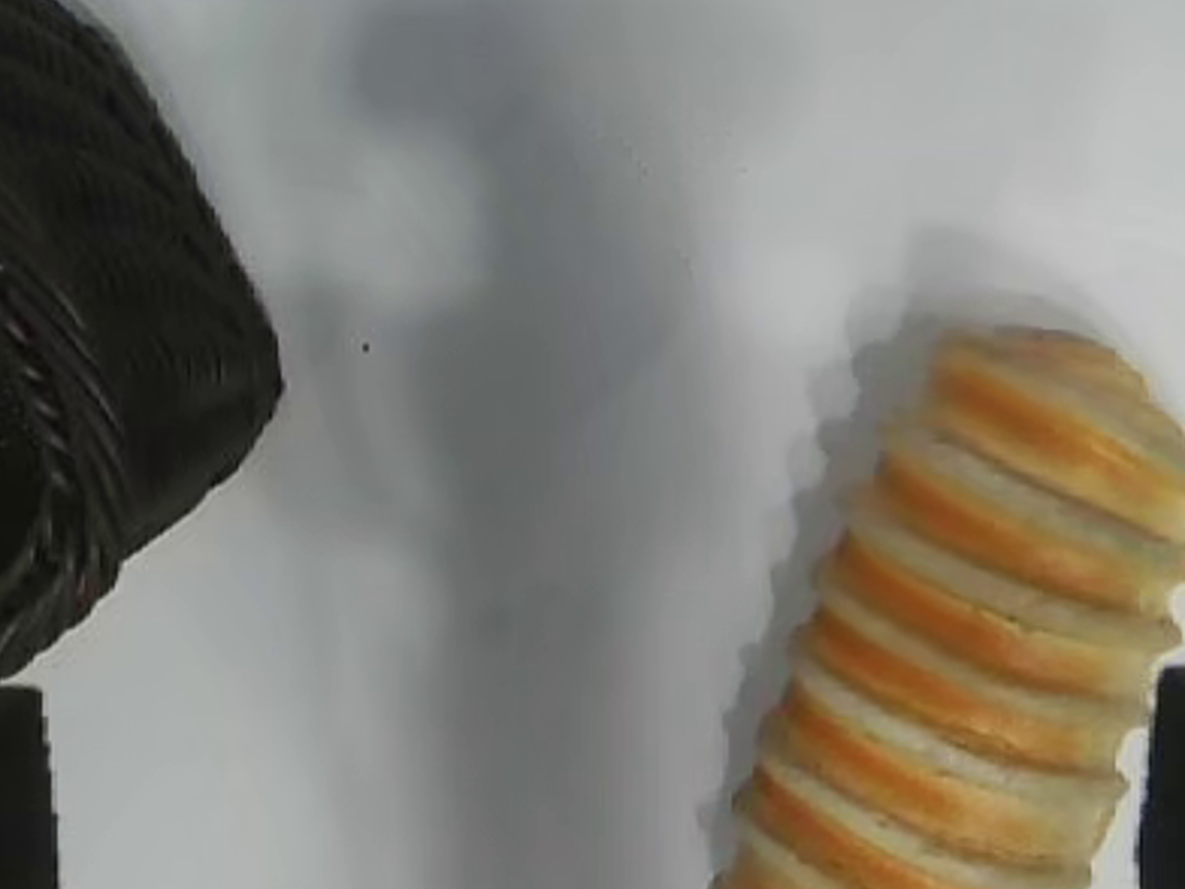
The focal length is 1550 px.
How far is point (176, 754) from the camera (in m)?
0.380
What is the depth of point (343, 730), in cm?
36.0
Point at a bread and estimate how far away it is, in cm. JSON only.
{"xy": [926, 805], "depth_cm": 26.1}
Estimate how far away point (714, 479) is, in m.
0.323
